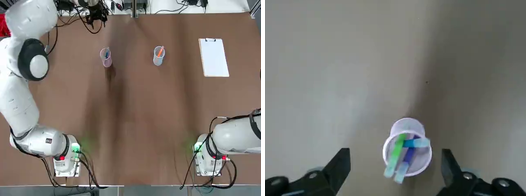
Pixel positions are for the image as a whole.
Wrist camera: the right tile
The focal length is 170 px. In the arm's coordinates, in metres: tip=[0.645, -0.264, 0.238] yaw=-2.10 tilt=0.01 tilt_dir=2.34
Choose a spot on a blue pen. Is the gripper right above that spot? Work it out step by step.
Blue pen: at (412, 143)
Where the gripper would land: (404, 104)
Gap right in the image ≈ 0.018 m
Gap up in the image ≈ -0.059 m
Image right, in the arm's axes = (cos(yaw), sin(yaw)) = (cos(-2.10), sin(-2.10)) = (-0.505, -0.863)
Image up, in the arm's axes = (-sin(yaw), cos(yaw)) = (0.863, -0.505)
Move = gap right × image right + gap up × image up = 0.018 × (-0.505, -0.863) + (-0.059) × (0.863, -0.505) = (-0.060, 0.014) m
New position = tip + move = (0.645, -0.264) + (-0.060, 0.014) = (0.585, -0.250) m
Length of the move = √((-0.060)² + 0.014²) = 0.062 m
Lined up (within 0.02 m)? 0.062 ≥ 0.02, so no
